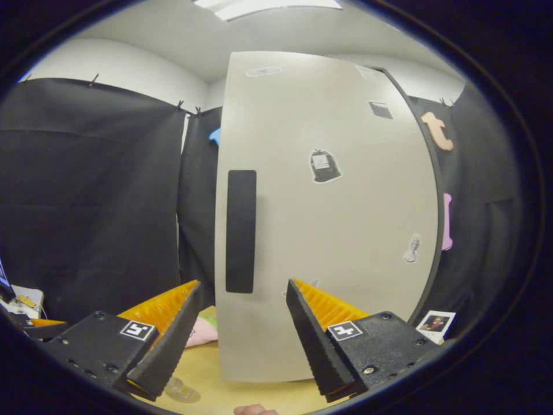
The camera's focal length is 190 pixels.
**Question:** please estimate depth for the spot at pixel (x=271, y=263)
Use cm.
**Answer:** 23.1

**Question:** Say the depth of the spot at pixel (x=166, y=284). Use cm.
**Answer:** 66.1

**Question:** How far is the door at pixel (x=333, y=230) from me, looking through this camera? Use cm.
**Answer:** 23.0

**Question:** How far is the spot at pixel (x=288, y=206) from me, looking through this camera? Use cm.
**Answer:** 24.1

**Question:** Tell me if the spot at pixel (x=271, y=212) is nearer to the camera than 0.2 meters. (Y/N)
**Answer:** N

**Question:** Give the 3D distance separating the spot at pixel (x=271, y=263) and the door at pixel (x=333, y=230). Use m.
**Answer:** 0.093

